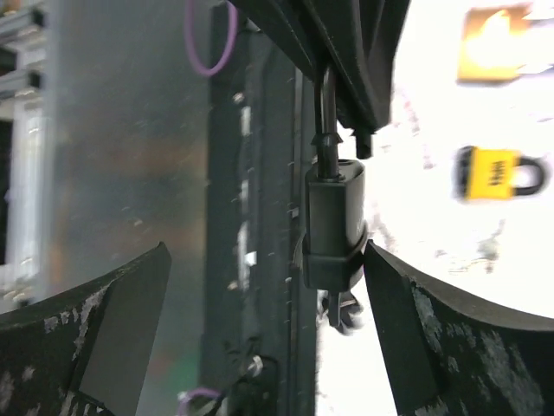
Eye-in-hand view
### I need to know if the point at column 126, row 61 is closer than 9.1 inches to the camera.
no

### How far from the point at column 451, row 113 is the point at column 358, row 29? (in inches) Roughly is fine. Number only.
10

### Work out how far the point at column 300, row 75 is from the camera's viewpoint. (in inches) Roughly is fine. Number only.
16

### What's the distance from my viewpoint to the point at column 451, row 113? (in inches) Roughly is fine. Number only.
13

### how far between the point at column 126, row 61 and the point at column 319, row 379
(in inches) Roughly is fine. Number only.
21

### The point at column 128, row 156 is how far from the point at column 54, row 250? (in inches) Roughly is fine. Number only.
9

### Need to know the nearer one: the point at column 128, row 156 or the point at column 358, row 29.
point at column 358, row 29

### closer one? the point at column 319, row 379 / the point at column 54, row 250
point at column 319, row 379

